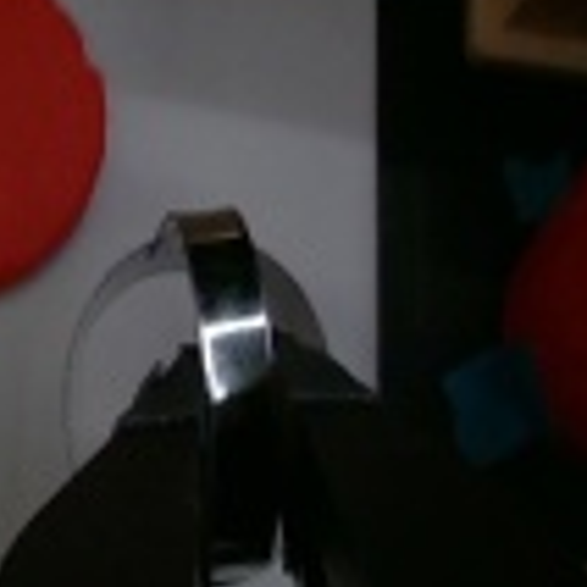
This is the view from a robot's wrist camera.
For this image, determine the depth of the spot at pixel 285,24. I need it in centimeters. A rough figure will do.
19 centimeters

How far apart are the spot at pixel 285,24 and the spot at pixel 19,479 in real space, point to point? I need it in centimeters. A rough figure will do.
9 centimeters

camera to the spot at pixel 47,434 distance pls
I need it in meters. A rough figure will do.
0.17 meters

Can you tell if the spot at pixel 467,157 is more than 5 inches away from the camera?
yes

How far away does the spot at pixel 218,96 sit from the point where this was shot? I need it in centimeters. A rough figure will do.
19 centimeters

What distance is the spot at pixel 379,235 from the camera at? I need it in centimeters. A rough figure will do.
19 centimeters

